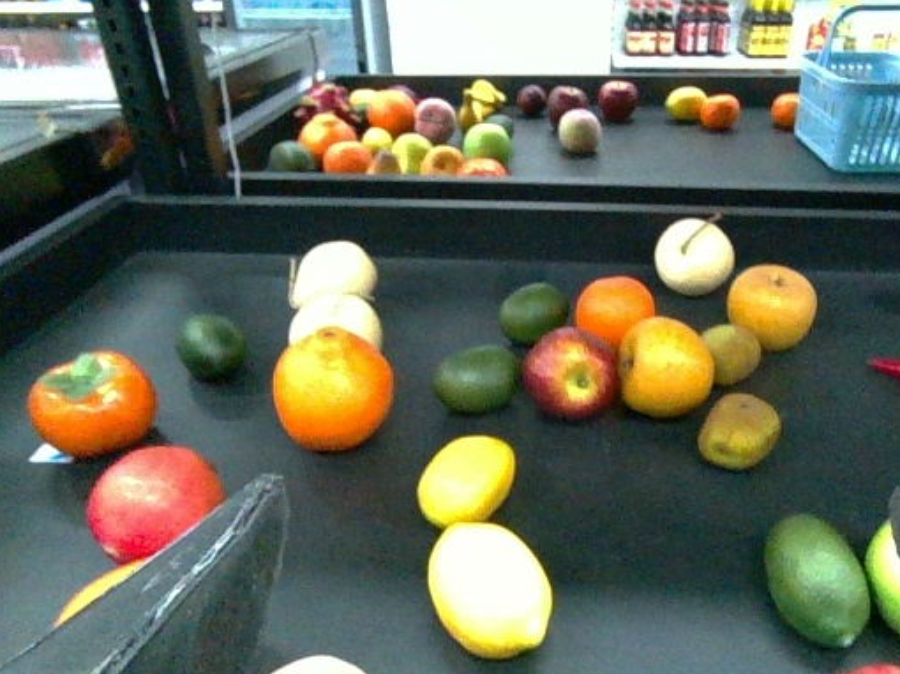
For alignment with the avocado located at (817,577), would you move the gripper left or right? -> Right.
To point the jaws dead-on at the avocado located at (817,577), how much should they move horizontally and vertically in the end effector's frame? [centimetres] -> Right: 17.5 cm / down: 27.9 cm.
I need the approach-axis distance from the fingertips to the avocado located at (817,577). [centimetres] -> Approximately 23.4 cm.
